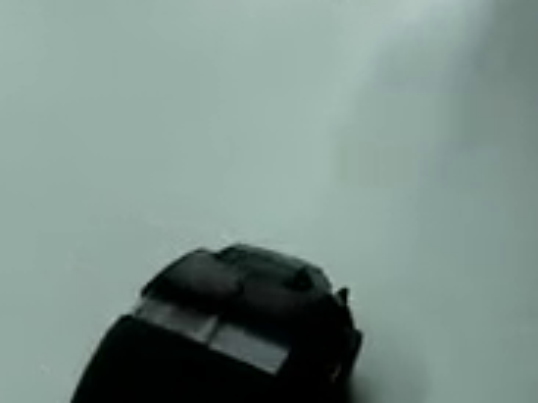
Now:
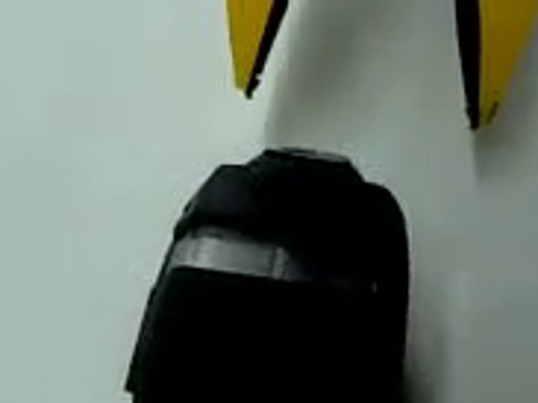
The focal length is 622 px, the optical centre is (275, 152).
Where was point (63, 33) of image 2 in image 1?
[143, 114]
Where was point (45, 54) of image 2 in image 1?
[123, 128]
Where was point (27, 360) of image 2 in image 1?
[35, 382]
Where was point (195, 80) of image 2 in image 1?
[248, 178]
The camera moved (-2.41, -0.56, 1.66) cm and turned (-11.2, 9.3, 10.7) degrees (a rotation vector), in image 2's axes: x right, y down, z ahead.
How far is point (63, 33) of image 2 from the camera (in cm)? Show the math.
In image 1: (143, 114)
Lens distortion: too large to triangulate
Depth by eye ~ 24.4 cm
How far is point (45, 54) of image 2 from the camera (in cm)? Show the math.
In image 1: (123, 128)
Lens distortion: too large to triangulate
Depth by eye ~ 23.8 cm
